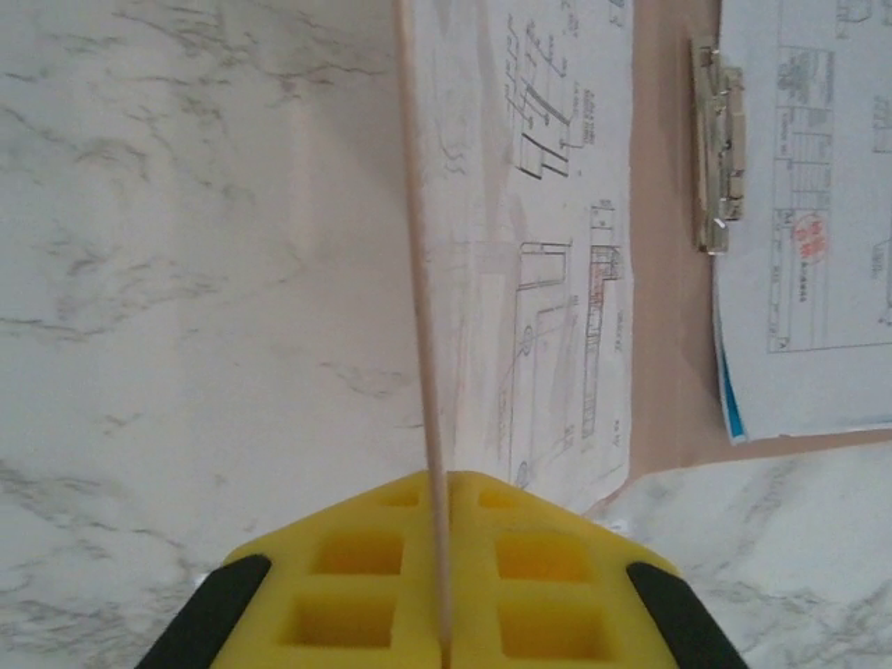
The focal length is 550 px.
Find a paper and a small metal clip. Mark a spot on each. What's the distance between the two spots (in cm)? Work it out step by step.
Paper: pixel (803, 278), depth ≈ 27.3 cm
Small metal clip: pixel (719, 131), depth ≈ 25.0 cm
Offset across the image ≈ 8.5 cm
Depth offset = 27.3 − 25.0 = 2.3 cm
Distance = √(offset across the image² + depth offset²) = √(8.5² + 2.3²) = 8.8 cm
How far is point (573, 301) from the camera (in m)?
0.202
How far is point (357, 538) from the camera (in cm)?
7.0
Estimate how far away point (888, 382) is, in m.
0.292
